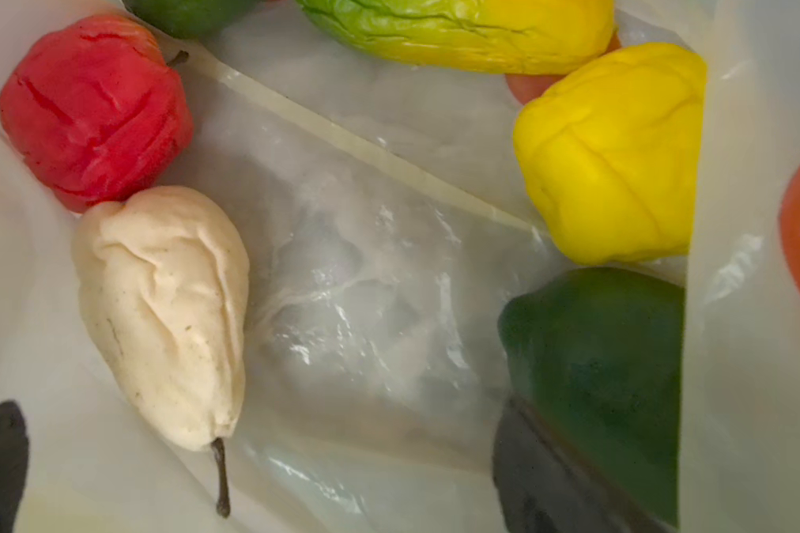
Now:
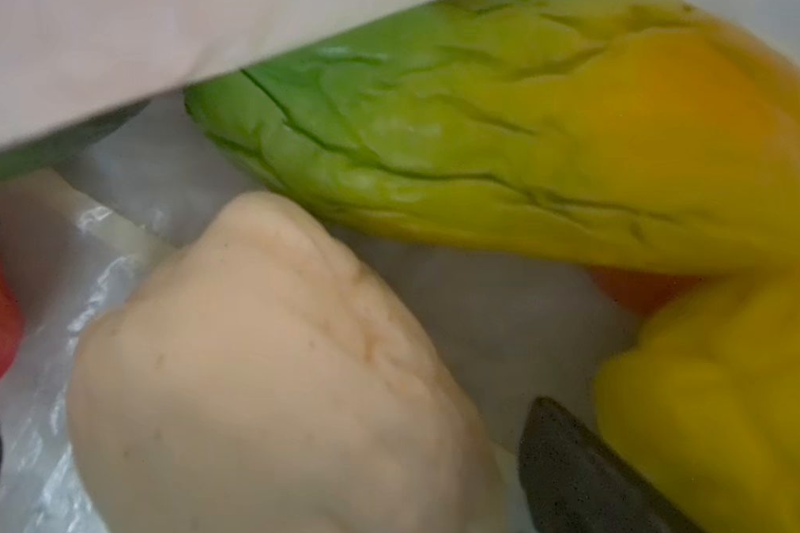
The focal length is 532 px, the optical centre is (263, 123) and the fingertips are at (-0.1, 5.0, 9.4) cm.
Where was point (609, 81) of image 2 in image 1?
out of view
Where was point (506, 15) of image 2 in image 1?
out of view
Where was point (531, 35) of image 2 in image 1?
out of view
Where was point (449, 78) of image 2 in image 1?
out of view
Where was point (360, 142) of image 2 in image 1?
[382, 3]
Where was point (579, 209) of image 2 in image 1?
[481, 29]
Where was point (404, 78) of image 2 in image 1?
out of view
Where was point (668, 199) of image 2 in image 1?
[522, 22]
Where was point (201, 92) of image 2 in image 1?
out of view
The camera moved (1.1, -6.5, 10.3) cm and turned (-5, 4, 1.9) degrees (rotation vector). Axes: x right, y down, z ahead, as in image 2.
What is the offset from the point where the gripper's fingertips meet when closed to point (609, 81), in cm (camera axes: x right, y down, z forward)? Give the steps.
In image 1: out of view, so can't triangulate
Depth by eye ≈ 8.8 cm
Right of the camera = (x − centre x) × depth ÷ focal length = (609 − 263) × 8.8 ÷ 532 = 5.7 cm
Down from the camera = (y − centre y) × depth ÷ focal length = (81 − 123) × 8.8 ÷ 532 = -0.7 cm
Offset = (right, down, depth) − fingertips = (5.7, -0.7, 8.8) − (-0.1, 5.0, 9.4) = (5.8, -5.7, -0.6) cm
Would the fingertips close on that exact spot? no
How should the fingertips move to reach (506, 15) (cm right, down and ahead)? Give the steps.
In image 1: out of view, so can't triangulate
Depth by eye ≈ 9.6 cm
Right of the camera = (x − centre x) × depth ÷ focal length = (506 − 263) × 9.6 ÷ 532 = 4.4 cm
Down from the camera = (y − centre y) × depth ÷ focal length = (15 − 123) × 9.6 ÷ 532 = -1.9 cm
Offset = (right, down, depth) − fingertips = (4.4, -1.9, 9.6) − (-0.1, 5.0, 9.4) = (4.5, -6.9, 0.2) cm
Would the fingertips close on that exact spot? no
